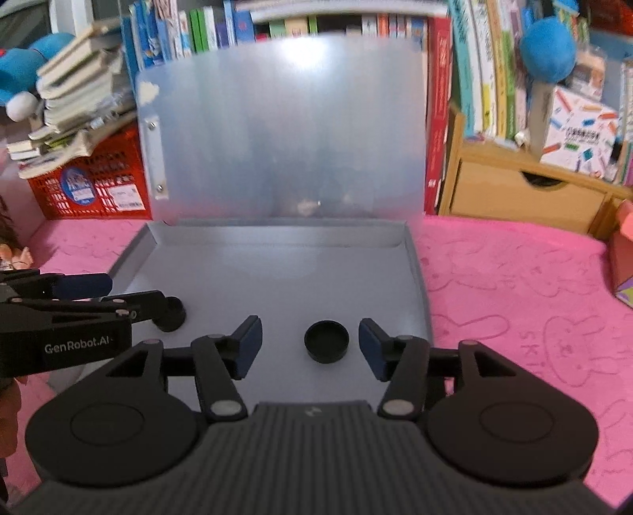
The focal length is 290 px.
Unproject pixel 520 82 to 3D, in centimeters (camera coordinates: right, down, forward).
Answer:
(25.4, -21.0, 24.9)

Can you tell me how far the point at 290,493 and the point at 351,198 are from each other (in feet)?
0.960

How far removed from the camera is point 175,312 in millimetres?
240

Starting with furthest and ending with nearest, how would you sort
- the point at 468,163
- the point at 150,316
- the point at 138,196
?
the point at 138,196 > the point at 468,163 > the point at 150,316

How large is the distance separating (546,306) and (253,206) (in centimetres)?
33.3

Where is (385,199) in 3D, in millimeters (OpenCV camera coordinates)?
(75, -56, 299)

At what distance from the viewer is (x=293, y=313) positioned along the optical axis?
0.243m

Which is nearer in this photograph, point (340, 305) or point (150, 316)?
point (150, 316)

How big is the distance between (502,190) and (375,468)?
342 millimetres

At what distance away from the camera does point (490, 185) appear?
0.287 meters

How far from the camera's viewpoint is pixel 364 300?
0.245 meters

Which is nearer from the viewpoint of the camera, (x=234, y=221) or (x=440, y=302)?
(x=440, y=302)

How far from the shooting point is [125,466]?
3.2 centimetres

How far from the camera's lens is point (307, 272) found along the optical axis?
27.4 centimetres

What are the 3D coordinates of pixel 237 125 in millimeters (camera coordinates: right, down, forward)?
(-81, -134, 285)

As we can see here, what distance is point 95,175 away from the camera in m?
0.351

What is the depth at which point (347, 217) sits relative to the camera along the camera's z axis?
1.037 feet

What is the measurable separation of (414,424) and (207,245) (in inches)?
11.91

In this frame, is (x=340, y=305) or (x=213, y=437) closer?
(x=213, y=437)

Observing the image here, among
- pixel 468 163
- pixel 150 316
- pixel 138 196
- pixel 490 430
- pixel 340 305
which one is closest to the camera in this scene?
pixel 490 430

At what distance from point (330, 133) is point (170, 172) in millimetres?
185

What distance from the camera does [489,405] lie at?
1.99 inches

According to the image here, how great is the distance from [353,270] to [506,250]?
7.21 inches
